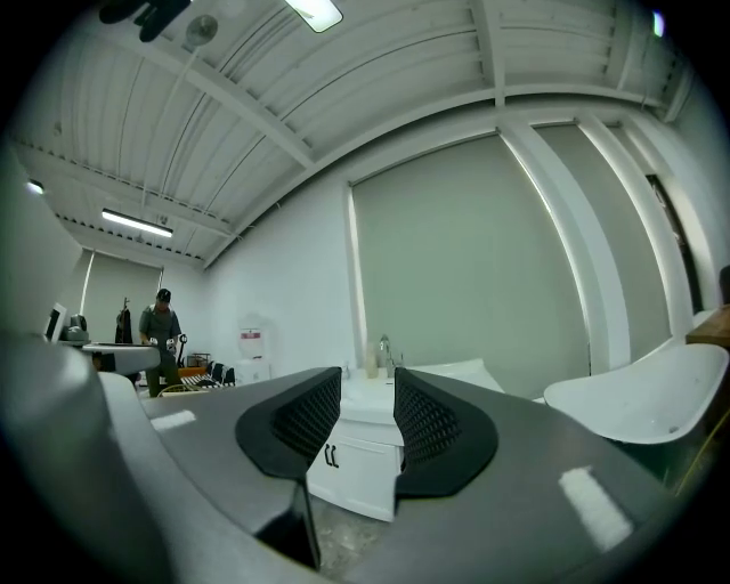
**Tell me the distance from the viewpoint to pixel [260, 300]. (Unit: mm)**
About 1816 millimetres.

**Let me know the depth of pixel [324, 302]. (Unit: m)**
About 1.337 metres from the camera.

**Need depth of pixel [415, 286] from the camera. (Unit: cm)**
Approximately 118.4 centimetres.

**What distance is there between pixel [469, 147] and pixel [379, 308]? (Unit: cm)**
Around 162.5 centimetres, point to point.

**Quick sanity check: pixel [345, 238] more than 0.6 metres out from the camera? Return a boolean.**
True

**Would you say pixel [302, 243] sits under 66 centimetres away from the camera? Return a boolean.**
False

